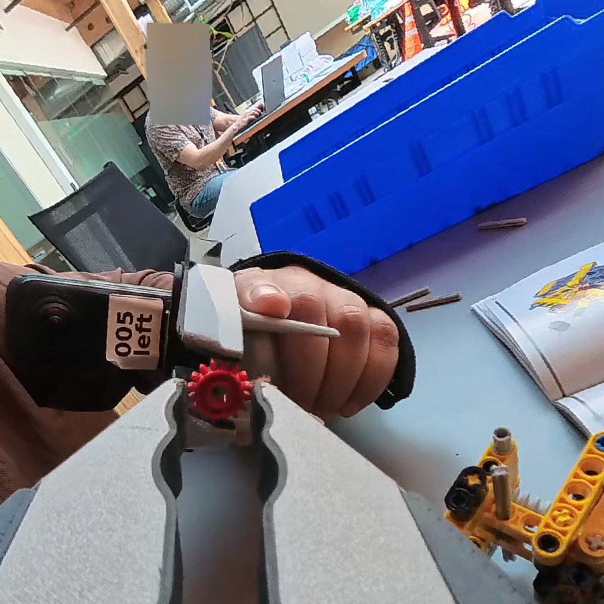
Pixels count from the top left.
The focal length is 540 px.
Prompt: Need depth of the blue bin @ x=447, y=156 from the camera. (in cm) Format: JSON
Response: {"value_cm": 48.3}

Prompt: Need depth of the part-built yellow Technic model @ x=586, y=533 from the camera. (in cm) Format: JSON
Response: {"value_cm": 14.5}

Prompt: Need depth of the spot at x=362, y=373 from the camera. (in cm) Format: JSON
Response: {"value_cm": 25.0}

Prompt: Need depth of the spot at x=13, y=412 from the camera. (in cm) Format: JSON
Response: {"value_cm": 37.6}

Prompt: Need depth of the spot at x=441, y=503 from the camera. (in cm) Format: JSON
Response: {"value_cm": 23.5}

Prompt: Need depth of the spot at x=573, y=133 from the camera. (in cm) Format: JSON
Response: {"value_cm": 47.8}

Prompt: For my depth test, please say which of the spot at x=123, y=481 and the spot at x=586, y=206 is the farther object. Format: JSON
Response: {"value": "spot at x=586, y=206"}

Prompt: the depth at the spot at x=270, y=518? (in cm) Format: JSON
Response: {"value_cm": 8.4}

